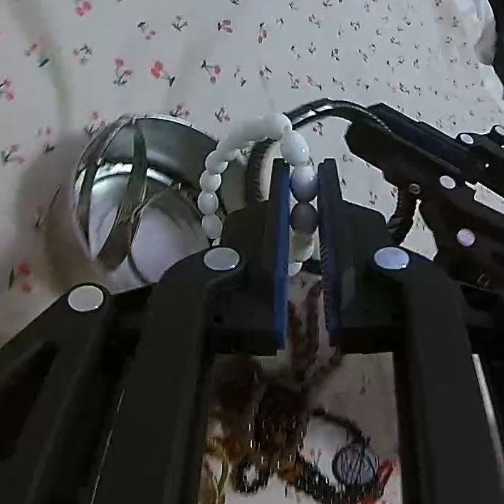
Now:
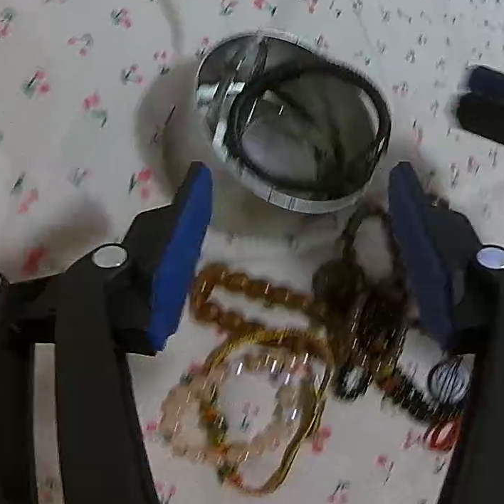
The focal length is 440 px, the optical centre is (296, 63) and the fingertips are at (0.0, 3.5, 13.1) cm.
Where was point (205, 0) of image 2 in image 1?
[97, 68]
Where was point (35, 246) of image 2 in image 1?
out of view
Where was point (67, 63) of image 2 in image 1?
out of view
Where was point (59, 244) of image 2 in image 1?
out of view
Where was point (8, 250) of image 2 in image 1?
out of view
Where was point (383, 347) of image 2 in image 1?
[283, 438]
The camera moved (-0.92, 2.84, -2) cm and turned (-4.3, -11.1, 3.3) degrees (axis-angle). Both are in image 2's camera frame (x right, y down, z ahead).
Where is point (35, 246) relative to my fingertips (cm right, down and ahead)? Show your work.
Match in image 1: out of view, so can't triangulate
Depth by eye ≈ 13.0 cm
Right of the camera ≈ -9.6 cm
Down from the camera ≈ 6.7 cm
Offset = (right, down, depth) - fingertips = (-9.6, 6.7, 13.0) - (0.0, 3.5, 13.1) = (-9.6, 3.2, -0.1) cm
If I closed now, would that point be between the fingertips? no
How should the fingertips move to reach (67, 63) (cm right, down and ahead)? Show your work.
Match in image 1: out of view, so can't triangulate
Depth by eye ≈ 17.3 cm
Right of the camera ≈ -10.0 cm
Down from the camera ≈ 0.0 cm
Offset = (right, down, depth) - fingertips = (-10.0, 0.0, 17.3) - (0.0, 3.5, 13.1) = (-10.0, -3.5, 4.2) cm
If I closed now, would that point be between the fingertips? no
